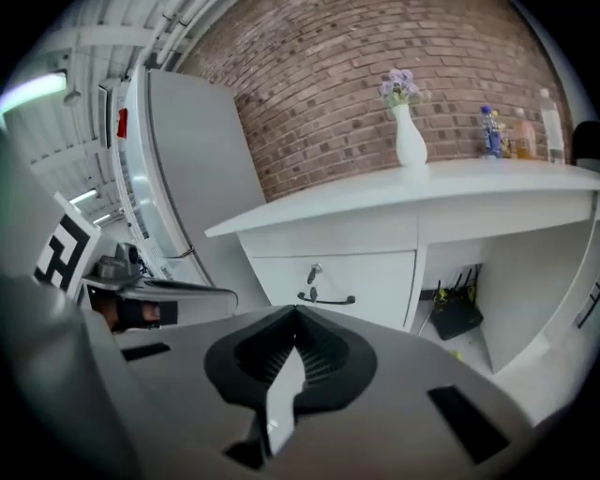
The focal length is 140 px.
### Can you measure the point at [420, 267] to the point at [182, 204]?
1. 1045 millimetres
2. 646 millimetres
2

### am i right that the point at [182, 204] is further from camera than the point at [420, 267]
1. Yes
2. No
1

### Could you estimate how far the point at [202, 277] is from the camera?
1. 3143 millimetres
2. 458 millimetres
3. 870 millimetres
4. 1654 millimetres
2

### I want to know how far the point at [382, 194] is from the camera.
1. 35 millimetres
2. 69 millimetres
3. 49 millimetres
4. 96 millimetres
4

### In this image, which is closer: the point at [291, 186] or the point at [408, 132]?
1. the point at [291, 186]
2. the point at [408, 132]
2

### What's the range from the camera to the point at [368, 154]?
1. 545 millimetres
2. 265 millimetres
1

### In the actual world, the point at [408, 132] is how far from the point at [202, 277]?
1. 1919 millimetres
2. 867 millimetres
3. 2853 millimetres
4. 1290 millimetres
2

